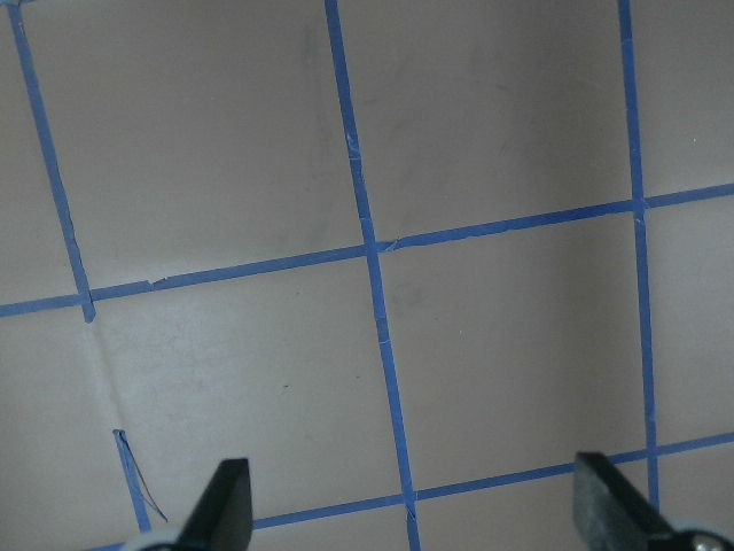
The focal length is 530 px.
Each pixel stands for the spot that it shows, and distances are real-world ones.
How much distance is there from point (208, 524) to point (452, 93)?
39.7 cm

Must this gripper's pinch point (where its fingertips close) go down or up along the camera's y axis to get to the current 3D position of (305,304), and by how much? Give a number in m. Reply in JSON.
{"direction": "up", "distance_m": 0.031}

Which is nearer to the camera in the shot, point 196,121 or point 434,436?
point 196,121

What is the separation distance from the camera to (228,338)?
1.520 feet

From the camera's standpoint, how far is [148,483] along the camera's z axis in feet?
1.580

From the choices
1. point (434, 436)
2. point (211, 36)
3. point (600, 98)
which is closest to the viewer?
point (211, 36)

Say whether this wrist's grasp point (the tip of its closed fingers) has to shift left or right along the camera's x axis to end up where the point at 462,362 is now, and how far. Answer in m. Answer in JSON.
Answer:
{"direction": "right", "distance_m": 0.070}

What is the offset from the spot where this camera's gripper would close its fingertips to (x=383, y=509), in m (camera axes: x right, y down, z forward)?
(-0.002, 0.165, 0.344)

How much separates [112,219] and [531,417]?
0.410m

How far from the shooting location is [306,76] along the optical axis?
429 mm

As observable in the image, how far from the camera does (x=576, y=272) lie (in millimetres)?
474

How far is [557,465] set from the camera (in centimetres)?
50.7

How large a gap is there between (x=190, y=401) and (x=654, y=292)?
1.407 feet

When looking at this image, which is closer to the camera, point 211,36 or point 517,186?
point 211,36

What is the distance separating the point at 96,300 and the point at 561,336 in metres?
0.409

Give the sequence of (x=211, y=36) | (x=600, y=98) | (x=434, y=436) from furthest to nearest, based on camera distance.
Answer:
1. (x=434, y=436)
2. (x=600, y=98)
3. (x=211, y=36)

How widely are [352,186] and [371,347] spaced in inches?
5.61

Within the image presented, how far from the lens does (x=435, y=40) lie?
16.95 inches

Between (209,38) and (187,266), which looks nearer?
(209,38)

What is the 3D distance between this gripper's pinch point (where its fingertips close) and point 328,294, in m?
0.310

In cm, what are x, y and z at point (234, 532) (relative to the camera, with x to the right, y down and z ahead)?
(-3.3, 6.2, 12.7)

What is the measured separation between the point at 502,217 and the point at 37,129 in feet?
1.277

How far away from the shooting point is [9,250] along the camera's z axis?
43.8 centimetres

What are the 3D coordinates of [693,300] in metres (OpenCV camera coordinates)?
(0.294, 0.026, 0.486)

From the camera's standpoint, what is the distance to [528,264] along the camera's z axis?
0.470 meters

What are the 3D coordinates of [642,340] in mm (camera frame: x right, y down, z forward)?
(249, 63, 490)

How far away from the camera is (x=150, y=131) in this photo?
16.88 inches
